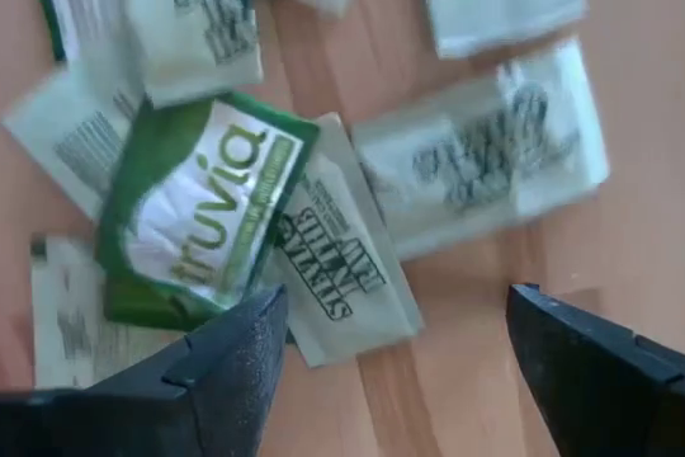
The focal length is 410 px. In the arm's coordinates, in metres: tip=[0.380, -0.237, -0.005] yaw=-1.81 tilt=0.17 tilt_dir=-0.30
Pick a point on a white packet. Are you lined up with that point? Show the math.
White packet: pixel (485, 156)
Where the gripper would land: (400, 297)
Offset right in the image ≈ 0.019 m
Offset up in the image ≈ 0.037 m
Image right, in the arm's axes = (cos(yaw), sin(yaw)) = (cos(-1.81), sin(-1.81)) = (-0.237, -0.972)
Image up, in the arm's axes = (-sin(yaw), cos(yaw)) = (0.972, -0.237)
Move = offset right · image right + offset up · image up = 0.019 · (-0.237, -0.972) + 0.037 · (0.972, -0.237) = (0.031, -0.027) m
New position = tip + move = (0.380, -0.237) + (0.031, -0.027) = (0.411, -0.264) m
Distance to move = √(0.031² + (-0.027)²) = 0.041 m
Lined up (within 0.02 m)? 0.041 ≥ 0.02, so no
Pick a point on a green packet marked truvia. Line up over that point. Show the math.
Green packet marked truvia: pixel (217, 151)
Where the gripper would land: (400, 297)
Offset right in the image ≈ -0.045 m
Offset up in the image ≈ 0.038 m
Image right, in the arm's axes = (cos(yaw), sin(yaw)) = (cos(-1.81), sin(-1.81)) = (-0.237, -0.972)
Image up, in the arm's axes = (-sin(yaw), cos(yaw)) = (0.972, -0.237)
Move = offset right · image right + offset up · image up = -0.045 · (-0.237, -0.972) + 0.038 · (0.972, -0.237) = (0.048, 0.035) m
New position = tip + move = (0.380, -0.237) + (0.048, 0.035) = (0.428, -0.202) m
Distance to move = √(0.048² + 0.035²) = 0.059 m
Already lined up (within 0.02 m)? 0.059 ≥ 0.02, so no
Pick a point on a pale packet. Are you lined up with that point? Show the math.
Pale packet: pixel (194, 33)
Where the gripper would land: (400, 297)
Offset right in the image ≈ -0.049 m
Offset up in the image ≈ 0.065 m
Image right, in the arm's axes = (cos(yaw), sin(yaw)) = (cos(-1.81), sin(-1.81)) = (-0.237, -0.972)
Image up, in the arm's axes = (-sin(yaw), cos(yaw)) = (0.972, -0.237)
Move = offset right · image right + offset up · image up = -0.049 · (-0.237, -0.972) + 0.065 · (0.972, -0.237) = (0.075, 0.032) m
New position = tip + move = (0.380, -0.237) + (0.075, 0.032) = (0.455, -0.205) m
Distance to move = √(0.075² + 0.032²) = 0.082 m
Lined up (within 0.02 m)? 0.082 ≥ 0.02, so no
